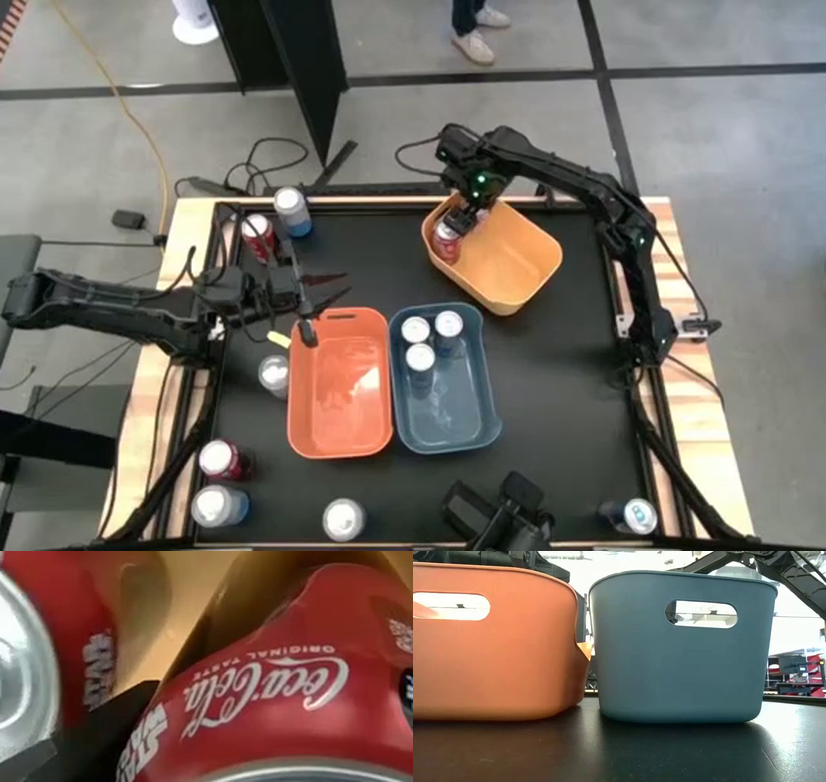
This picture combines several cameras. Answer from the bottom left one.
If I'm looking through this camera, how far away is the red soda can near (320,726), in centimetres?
5.7 centimetres
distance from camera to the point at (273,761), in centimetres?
5.7 centimetres
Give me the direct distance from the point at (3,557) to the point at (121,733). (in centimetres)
3.8 centimetres
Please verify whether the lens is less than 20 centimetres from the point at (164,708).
Yes
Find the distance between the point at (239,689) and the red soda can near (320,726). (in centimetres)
1.3 centimetres
